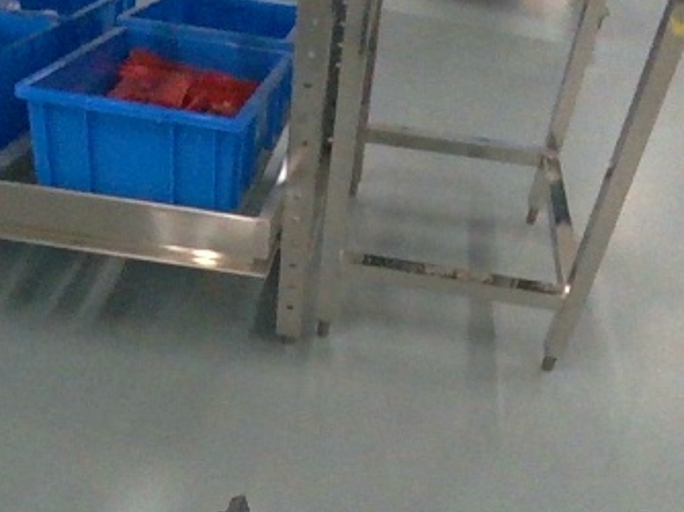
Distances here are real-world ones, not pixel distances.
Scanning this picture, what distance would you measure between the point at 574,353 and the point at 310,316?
56.4 cm

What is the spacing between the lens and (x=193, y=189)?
4.431 ft

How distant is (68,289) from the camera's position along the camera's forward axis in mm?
1743

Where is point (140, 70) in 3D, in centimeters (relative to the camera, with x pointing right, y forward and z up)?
(-38.9, 167.0, 35.4)

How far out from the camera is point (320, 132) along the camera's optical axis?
138.4 cm

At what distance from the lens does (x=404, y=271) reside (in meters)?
1.576

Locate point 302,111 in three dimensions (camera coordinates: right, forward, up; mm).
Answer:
(-63, 1362, 226)

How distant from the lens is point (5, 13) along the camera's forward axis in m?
1.704

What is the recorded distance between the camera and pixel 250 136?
137.3 centimetres

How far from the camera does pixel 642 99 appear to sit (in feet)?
4.358

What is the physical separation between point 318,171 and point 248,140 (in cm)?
14.5

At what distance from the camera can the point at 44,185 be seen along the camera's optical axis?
4.490ft

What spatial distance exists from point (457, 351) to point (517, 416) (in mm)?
206

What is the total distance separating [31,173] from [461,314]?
909mm

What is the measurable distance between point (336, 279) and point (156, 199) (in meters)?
0.396

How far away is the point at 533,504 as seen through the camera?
1.372 meters

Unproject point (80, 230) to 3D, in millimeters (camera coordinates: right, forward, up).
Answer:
(-424, 1377, 39)
